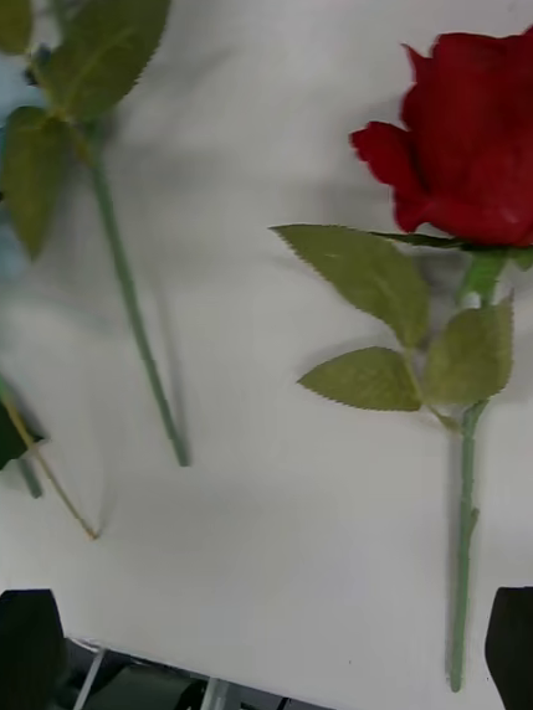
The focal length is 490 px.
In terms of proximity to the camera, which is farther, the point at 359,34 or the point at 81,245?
the point at 81,245

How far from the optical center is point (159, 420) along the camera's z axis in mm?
278

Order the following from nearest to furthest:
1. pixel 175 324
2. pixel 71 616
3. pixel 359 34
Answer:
pixel 359 34, pixel 175 324, pixel 71 616

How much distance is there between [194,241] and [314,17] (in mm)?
103

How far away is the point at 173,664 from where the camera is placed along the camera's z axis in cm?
34.8

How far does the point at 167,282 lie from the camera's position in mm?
247

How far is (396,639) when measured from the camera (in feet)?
0.89

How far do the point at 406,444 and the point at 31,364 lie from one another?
0.22m

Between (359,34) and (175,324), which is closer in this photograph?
(359,34)

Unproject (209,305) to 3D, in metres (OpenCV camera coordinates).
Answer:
(-0.028, -0.024, 0.244)

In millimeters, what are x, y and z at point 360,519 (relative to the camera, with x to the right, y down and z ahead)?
(49, 86, 254)

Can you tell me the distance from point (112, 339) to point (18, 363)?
0.08 m

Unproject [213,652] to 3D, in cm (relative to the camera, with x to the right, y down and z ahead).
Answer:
(-3.7, 20.4, 32.9)

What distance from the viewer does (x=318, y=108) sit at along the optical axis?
0.20m

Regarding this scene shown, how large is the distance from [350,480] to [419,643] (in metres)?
0.11

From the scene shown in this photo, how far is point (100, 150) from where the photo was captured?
0.24m

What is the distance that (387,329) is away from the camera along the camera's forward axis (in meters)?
0.22

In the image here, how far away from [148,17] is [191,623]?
0.34 metres

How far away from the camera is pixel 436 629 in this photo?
0.26m

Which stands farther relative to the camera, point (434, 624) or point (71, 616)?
point (71, 616)

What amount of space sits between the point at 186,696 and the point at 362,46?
671 mm

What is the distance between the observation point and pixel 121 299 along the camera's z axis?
26.1cm

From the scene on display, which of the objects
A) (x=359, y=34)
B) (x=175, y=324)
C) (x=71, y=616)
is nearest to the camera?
(x=359, y=34)
